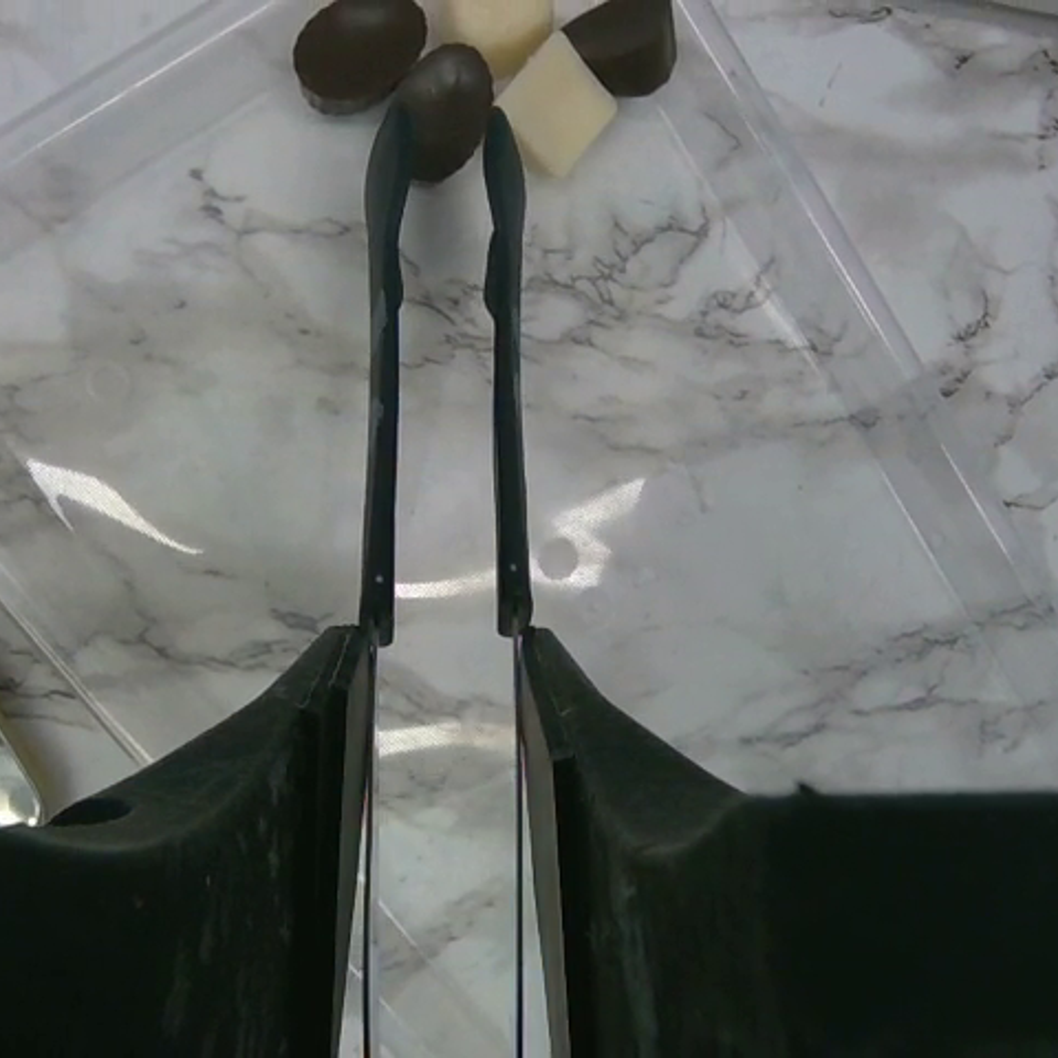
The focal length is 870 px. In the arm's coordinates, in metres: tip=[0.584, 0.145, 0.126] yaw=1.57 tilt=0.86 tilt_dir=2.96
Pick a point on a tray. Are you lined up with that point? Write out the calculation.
Tray: pixel (93, 336)
Spot straight below the gripper: (389, 594)
Offset right in the image ≈ -0.077 m
Offset up in the image ≈ 0.071 m
Image right, in the arm's axes = (cos(yaw), sin(yaw)) = (cos(1.57), sin(1.57)) = (0.001, 1.000)
Image up, in the arm's axes = (-sin(yaw), cos(yaw)) = (-1.000, 0.001)
Move = offset right × image right + offset up × image up = -0.077 × (0.001, 1.000) + 0.071 × (-1.000, 0.001) = (-0.071, -0.077) m
New position = tip + move = (0.584, 0.145) + (-0.071, -0.077) = (0.513, 0.068) m
Length of the move = √((-0.071)² + (-0.077)²) = 0.105 m
Lined up (within 0.02 m)? 0.105 ≥ 0.02, so no
